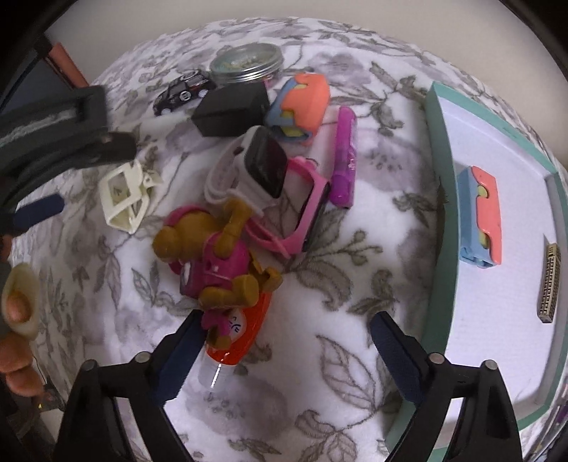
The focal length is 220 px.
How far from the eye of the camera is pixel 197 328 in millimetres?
93

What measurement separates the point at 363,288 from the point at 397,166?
0.090 metres

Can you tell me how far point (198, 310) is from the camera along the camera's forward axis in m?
0.099

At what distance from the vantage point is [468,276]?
0.111m

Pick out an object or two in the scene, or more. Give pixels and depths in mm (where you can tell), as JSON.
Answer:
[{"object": "orange bottle", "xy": [241, 338], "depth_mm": 102}, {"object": "green-rimmed white tray", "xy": [435, 149], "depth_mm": 127}, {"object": "purple tube", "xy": [344, 156], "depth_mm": 122}, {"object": "brass comb", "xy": [549, 281]}, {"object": "white smartwatch", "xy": [256, 167], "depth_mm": 96}]

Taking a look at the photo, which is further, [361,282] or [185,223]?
[361,282]

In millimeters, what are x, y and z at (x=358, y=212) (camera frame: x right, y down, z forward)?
(44, -23, 130)

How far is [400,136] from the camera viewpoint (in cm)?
14.0

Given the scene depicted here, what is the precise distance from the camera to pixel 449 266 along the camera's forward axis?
0.316 feet

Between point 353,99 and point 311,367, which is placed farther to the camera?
point 353,99

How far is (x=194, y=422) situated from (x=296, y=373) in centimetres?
8.5

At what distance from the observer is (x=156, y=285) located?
130mm

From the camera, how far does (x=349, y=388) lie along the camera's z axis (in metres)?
0.107

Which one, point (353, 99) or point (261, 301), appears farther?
point (353, 99)

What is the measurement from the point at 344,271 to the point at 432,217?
75 mm

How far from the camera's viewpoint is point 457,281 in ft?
0.281

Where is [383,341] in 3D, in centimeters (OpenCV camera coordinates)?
(4.6, 4.4, 9.2)

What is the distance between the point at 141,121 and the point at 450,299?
29.2 centimetres
